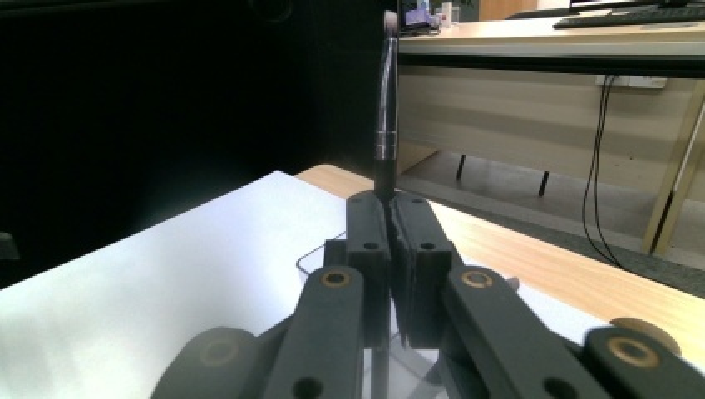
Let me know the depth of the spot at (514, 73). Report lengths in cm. Measured from the camera, the spot at (514, 73) is 133.9 cm away.
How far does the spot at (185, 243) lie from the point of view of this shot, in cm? The estimated depth of the spot at (185, 243) from the camera is 48.5 cm.
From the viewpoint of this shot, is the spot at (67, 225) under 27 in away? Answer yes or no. no
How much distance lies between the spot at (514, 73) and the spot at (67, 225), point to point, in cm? Measured point to point, the spot at (514, 73) and the spot at (67, 225) are 158.5 cm apart.
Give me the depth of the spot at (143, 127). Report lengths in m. Seen from the camera, the spot at (143, 127) lies at a depth of 1.154 m.
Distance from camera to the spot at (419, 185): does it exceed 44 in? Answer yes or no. yes
